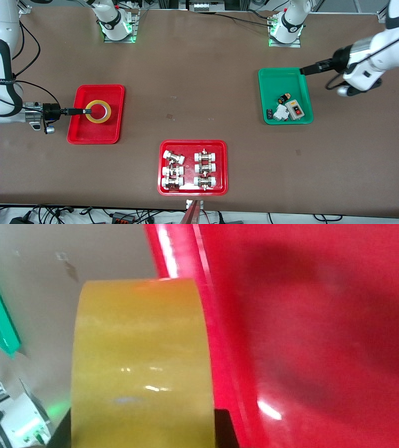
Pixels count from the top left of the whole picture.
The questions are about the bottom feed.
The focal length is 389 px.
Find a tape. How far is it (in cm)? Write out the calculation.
Position in the image: (141, 376)
Edge pixels: (72, 402), (212, 402)
Apparent span = 212 - 72 = 140 px
Physical span ≈ 4.8 cm
Distance from the camera = focal length × physical span / apparent span = 389 × 4.8 / 140 = 13.3 cm
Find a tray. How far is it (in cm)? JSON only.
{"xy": [335, 248], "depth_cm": 20.1}
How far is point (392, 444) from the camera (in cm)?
22.5
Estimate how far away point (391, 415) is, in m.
0.217
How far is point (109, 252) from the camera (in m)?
0.402
